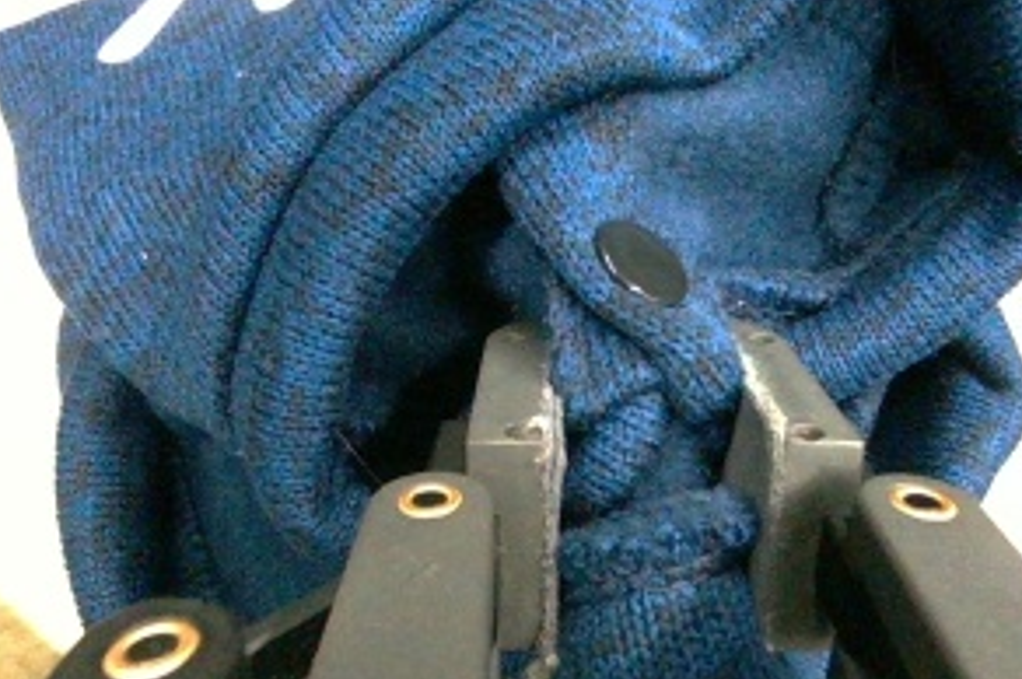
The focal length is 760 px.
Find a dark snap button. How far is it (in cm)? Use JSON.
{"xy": [645, 257], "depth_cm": 9.1}
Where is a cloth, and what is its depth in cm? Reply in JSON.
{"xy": [803, 141], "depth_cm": 10.2}
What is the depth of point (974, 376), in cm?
11.7
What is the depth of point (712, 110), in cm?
9.4
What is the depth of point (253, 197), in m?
0.08
